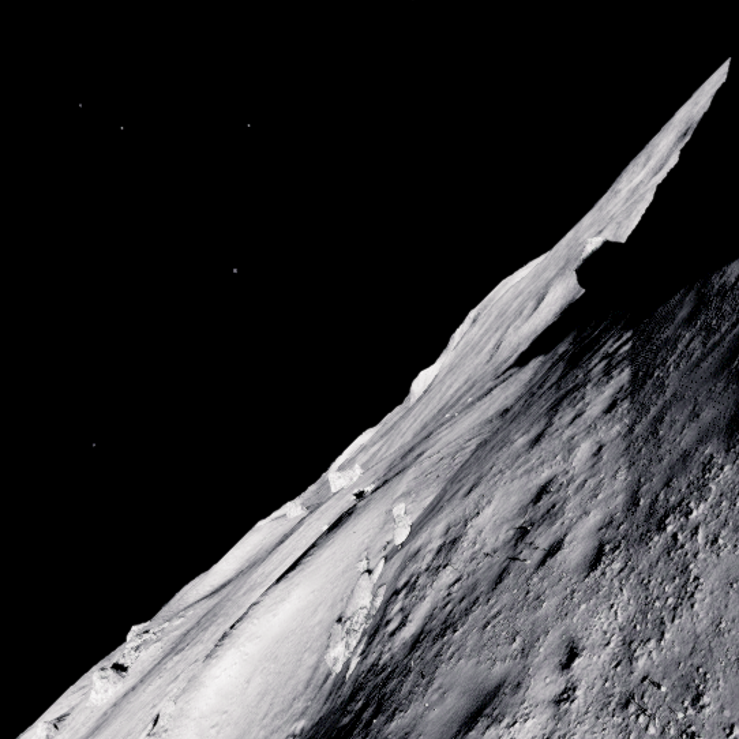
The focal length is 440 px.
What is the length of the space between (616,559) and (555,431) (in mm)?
5109

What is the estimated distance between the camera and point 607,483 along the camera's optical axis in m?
6.38

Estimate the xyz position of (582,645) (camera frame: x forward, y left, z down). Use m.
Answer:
(4.25, -2.19, 2.85)

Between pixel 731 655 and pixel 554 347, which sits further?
pixel 554 347

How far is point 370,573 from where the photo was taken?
13673 mm

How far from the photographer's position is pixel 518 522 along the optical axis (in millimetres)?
7881

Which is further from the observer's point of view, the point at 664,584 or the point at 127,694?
the point at 127,694

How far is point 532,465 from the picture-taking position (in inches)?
359

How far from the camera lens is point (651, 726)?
315cm

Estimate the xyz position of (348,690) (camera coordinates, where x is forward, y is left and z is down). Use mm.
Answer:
(8732, 428, 6730)

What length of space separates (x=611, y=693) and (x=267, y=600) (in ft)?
61.1

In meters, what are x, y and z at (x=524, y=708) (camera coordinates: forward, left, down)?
(4.21, -1.58, 3.47)

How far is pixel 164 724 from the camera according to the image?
53.0 ft

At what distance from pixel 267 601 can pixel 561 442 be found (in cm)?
1600

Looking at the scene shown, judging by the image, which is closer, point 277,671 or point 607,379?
point 607,379

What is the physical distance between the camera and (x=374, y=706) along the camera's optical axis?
23.0 ft

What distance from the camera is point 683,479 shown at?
4.74 m

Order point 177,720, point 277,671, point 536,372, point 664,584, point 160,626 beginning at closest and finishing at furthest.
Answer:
point 664,584, point 277,671, point 177,720, point 536,372, point 160,626

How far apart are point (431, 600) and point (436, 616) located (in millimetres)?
610

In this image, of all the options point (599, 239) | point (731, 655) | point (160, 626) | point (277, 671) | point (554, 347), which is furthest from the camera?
point (160, 626)

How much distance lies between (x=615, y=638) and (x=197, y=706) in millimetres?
17959

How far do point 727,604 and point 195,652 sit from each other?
1479 inches

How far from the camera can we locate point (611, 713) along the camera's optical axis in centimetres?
350
